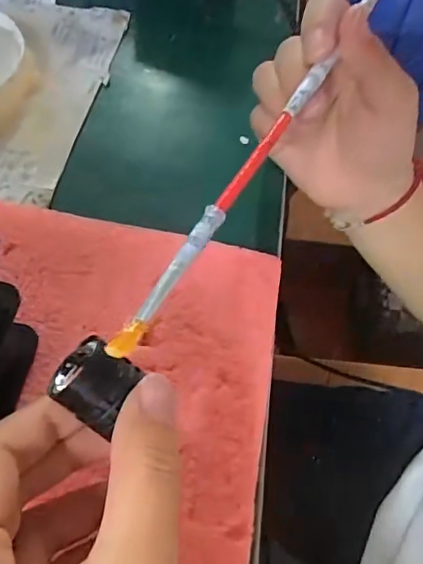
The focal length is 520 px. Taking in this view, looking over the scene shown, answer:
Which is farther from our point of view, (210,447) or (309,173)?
(309,173)

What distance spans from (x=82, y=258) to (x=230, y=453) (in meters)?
0.12

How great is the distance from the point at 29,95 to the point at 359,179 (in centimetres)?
20.2

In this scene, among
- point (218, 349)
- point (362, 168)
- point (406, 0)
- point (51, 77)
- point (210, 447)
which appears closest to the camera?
point (210, 447)

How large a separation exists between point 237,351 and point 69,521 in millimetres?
96

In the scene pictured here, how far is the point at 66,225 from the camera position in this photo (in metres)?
0.26

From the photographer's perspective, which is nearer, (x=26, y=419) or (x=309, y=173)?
(x=26, y=419)

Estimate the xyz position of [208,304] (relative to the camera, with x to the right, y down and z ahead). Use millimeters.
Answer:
(-3, 11, 239)

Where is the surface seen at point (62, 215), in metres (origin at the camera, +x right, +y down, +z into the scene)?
(-0.077, -0.033, 0.260)

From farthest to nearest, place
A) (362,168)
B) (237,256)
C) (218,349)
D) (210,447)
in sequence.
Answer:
(362,168) → (237,256) → (218,349) → (210,447)

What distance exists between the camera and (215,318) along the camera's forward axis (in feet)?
0.77

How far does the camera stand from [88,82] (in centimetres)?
33.5

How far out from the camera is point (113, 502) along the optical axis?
129 mm

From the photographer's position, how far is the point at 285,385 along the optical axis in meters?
0.55

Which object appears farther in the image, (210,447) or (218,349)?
(218,349)

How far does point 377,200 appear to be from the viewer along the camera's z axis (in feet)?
0.98

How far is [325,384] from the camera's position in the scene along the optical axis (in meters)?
0.57

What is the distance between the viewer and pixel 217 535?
0.19 meters

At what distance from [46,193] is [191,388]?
13.8cm

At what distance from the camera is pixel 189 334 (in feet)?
0.75

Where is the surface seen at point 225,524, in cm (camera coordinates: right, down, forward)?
(0.4, 8.9, 18.9)

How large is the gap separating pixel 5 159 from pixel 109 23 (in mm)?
145

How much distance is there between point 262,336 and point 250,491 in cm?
6.6
